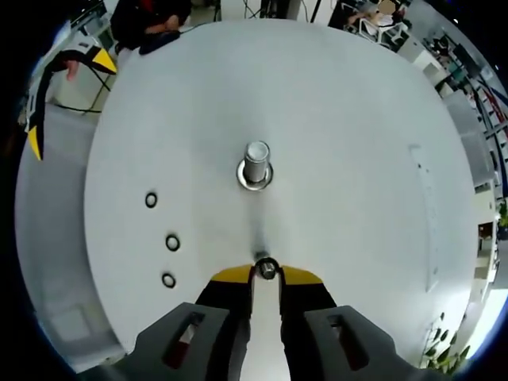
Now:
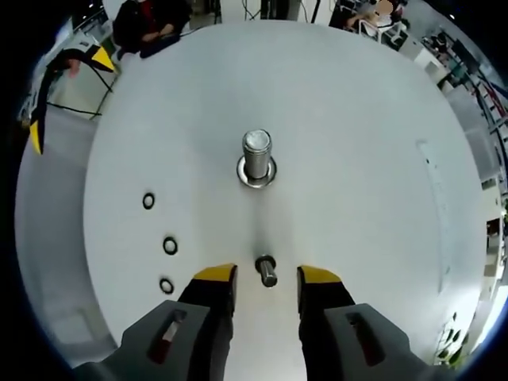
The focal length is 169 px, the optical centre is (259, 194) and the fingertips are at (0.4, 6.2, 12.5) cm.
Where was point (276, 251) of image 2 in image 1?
[272, 251]
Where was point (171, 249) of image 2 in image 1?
[173, 246]
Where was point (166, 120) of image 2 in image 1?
[167, 121]
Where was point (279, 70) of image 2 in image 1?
[280, 71]
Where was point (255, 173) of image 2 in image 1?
[254, 177]
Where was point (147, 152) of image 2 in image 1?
[148, 153]
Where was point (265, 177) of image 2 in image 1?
[263, 180]
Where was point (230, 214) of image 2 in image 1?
[229, 215]
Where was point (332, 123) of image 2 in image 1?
[330, 126]
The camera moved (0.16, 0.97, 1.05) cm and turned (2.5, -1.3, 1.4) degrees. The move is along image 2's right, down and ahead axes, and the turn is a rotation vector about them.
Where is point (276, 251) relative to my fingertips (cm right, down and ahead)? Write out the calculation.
Match in image 1: (272, 251)
Lens distortion: small
With the camera's turn undone = (272, 251) rotated by (-2.5, 1.3, -1.4) degrees = (278, 259)
Parallax in y = 259 - 251 = 8 px, too small to triangulate
Estimated depth ≈ 15.1 cm
Right of the camera ≈ 1.6 cm
Down from the camera ≈ 5.3 cm
From the fingertips = (right, down, depth) - fingertips = (1.6, 5.3, 15.1) - (0.4, 6.2, 12.5) = (1.2, -0.9, 2.6) cm
Between the fingers? no
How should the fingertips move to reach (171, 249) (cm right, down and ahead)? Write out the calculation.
Match in image 1: (173, 246)
Lens distortion: too large to triangulate
Estimated depth ≈ 14.8 cm
Right of the camera ≈ -9.0 cm
Down from the camera ≈ 5.6 cm
From the fingertips = (right, down, depth) - fingertips = (-9.0, 5.6, 14.8) - (0.4, 6.2, 12.5) = (-9.4, -0.6, 2.3) cm
Between the fingers? no
